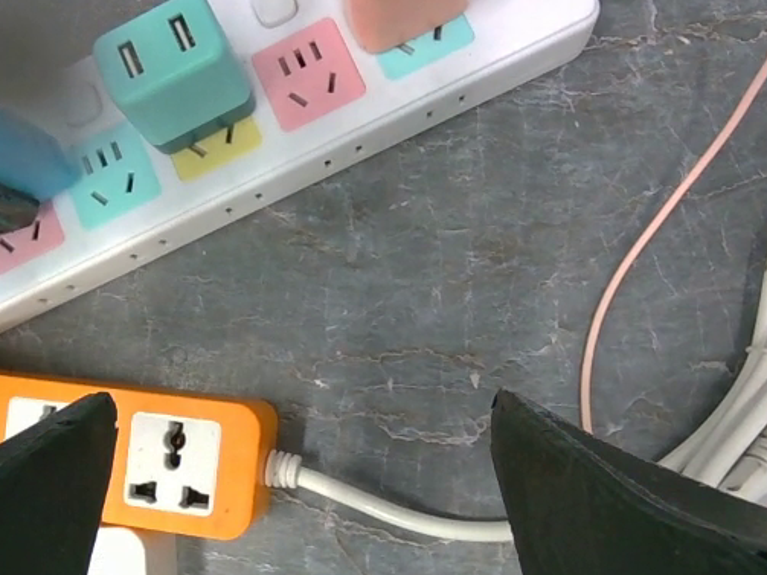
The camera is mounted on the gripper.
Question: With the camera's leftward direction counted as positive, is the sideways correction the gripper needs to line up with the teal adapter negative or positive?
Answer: positive

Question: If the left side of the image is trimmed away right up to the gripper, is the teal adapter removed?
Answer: yes

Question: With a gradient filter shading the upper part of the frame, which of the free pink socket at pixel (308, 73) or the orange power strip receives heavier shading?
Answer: the free pink socket

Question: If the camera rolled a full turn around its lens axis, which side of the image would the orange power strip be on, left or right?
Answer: left

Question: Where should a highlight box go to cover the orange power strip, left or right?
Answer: left

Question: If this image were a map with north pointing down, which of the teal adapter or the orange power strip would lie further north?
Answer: the orange power strip

